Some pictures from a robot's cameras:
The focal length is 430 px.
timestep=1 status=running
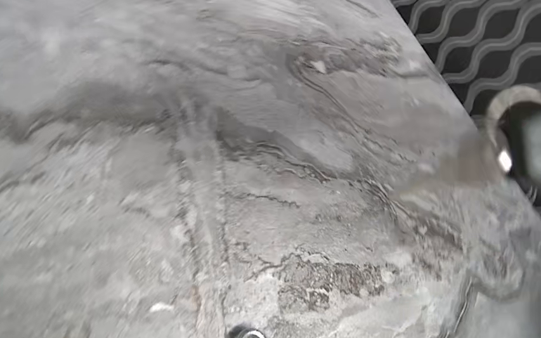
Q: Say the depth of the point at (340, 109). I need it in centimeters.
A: 48 centimeters
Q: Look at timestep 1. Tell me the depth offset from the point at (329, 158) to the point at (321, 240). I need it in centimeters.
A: -6 centimeters
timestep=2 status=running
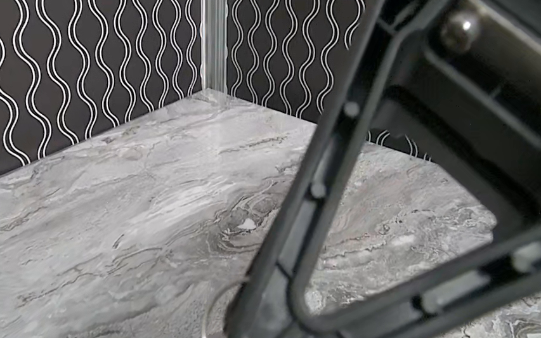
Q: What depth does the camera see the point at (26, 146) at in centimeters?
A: 60 centimeters
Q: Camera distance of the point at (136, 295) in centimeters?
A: 40 centimeters
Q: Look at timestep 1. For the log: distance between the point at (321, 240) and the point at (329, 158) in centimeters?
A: 9 centimeters
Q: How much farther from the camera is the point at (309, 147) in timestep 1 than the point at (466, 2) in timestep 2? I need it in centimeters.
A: 34 centimeters
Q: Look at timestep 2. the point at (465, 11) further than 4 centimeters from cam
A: Yes
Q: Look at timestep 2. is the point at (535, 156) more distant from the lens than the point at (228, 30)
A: No
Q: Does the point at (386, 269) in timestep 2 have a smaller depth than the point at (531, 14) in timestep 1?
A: Yes
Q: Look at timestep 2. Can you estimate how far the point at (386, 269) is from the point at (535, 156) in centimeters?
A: 40 centimeters
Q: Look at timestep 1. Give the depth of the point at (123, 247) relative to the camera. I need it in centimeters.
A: 27 centimeters
